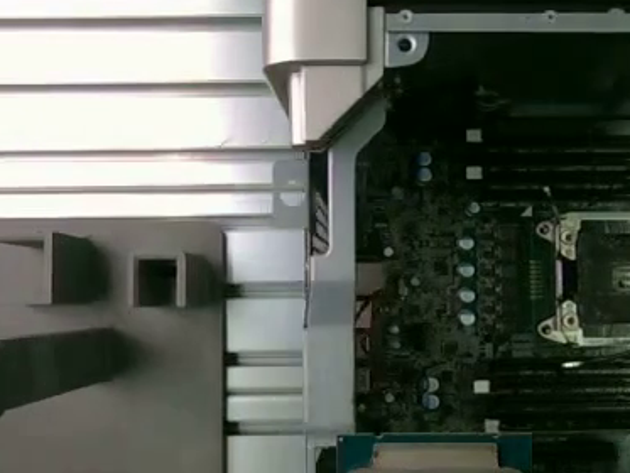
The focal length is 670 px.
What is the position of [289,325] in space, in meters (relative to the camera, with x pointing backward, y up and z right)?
(-0.393, -0.052, -0.014)

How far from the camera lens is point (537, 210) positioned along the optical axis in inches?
14.38

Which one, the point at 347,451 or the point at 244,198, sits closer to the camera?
the point at 347,451

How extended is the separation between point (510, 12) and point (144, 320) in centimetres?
26.7

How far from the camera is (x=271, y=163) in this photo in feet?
1.322

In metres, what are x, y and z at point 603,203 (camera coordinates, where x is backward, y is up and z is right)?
(-0.361, 0.019, 0.162)

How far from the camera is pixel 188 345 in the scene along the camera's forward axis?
39.3 cm

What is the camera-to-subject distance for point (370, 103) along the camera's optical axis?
0.242 m

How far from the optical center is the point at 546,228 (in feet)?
1.192

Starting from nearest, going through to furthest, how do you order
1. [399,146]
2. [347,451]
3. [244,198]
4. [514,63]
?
[347,451] < [514,63] < [399,146] < [244,198]

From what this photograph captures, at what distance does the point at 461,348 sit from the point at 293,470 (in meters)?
0.121

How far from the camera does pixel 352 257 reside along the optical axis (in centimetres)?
23.8

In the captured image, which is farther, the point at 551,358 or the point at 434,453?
the point at 551,358

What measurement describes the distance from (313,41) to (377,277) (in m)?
0.147

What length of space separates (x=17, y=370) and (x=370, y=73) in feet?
0.619

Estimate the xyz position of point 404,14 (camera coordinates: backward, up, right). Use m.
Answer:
(-0.229, 0.076, 0.031)

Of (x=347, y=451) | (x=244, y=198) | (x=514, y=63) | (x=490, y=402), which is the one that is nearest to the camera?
(x=347, y=451)

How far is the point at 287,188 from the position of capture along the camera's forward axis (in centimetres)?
40.0

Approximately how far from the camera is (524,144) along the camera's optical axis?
36.8cm

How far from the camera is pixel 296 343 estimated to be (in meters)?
0.392

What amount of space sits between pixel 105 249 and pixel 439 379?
0.206 m

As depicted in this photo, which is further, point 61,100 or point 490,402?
point 61,100

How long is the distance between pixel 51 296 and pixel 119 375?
0.064 metres
